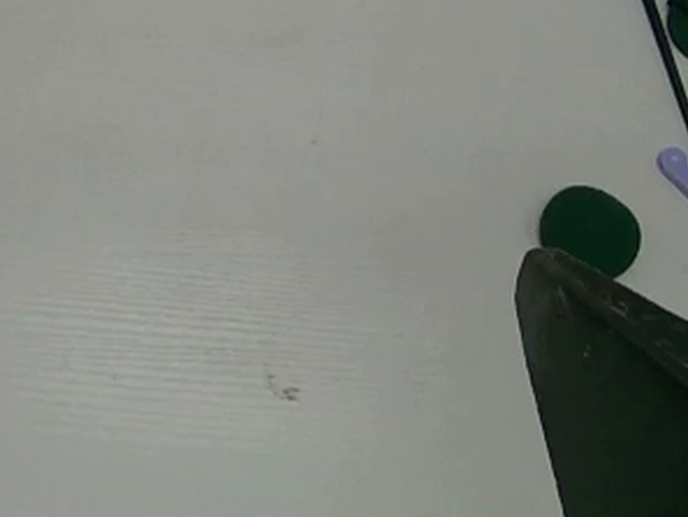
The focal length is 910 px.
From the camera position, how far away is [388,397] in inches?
17.81

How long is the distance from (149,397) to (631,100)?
0.303 metres

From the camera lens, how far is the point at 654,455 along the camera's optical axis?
0.330 ft

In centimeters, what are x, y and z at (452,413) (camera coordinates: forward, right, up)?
(45.5, 5.2, -7.4)

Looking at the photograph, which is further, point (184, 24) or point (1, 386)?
point (184, 24)

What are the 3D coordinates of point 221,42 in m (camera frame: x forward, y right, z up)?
(0.482, -0.067, 0.117)

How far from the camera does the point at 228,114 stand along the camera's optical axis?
0.473 metres

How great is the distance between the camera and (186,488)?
0.431 meters

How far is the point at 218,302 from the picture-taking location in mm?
451

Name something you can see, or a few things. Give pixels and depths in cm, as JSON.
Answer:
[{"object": "table", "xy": [249, 5], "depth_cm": 48.8}, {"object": "green compact", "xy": [589, 228], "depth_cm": 47.9}]

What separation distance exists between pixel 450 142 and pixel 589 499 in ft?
1.237

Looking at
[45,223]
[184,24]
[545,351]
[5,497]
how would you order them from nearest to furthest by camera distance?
[545,351], [5,497], [45,223], [184,24]

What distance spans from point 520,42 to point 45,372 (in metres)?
0.307

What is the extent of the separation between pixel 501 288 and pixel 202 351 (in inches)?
6.06

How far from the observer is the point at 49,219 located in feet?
1.474

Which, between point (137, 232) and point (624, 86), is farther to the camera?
point (624, 86)

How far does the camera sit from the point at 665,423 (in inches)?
3.84

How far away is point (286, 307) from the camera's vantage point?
17.94 inches
